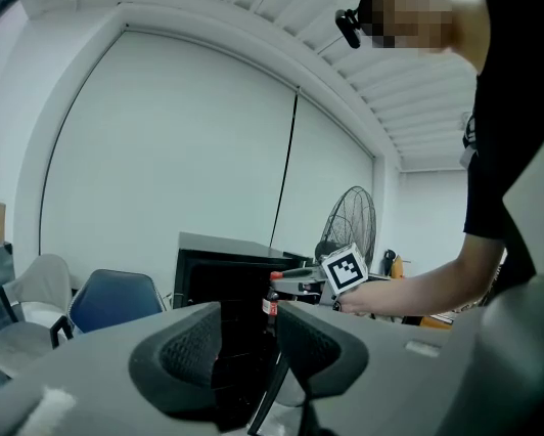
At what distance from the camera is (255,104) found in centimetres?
113.2

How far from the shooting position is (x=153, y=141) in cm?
74.5

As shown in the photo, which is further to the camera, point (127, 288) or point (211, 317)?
point (127, 288)

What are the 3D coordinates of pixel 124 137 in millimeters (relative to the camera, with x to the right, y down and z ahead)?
(-877, -515, 634)

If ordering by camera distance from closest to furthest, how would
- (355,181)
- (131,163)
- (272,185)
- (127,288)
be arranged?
(127,288) → (131,163) → (272,185) → (355,181)

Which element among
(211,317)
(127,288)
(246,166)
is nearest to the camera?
(211,317)

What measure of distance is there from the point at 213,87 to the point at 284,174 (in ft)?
2.983

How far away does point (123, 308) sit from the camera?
37.8 cm

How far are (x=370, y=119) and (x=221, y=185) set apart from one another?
7.478ft

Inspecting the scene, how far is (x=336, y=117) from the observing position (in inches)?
69.25

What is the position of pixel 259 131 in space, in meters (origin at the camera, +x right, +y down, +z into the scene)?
(-0.090, -0.701, 1.163)

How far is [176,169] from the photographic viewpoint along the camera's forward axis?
839 mm

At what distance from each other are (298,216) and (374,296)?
1.173m

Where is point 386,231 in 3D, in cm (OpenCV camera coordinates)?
(190.9, 20.7, 232.0)

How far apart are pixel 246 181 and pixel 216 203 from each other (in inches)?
11.21

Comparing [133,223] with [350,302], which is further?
[133,223]

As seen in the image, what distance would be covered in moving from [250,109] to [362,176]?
186.9 centimetres

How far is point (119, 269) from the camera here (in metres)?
0.647

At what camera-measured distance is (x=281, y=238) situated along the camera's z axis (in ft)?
4.386

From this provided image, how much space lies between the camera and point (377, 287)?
0.280m

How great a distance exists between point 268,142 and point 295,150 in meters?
0.292

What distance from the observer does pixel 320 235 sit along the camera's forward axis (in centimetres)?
162.8

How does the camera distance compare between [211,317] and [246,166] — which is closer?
[211,317]
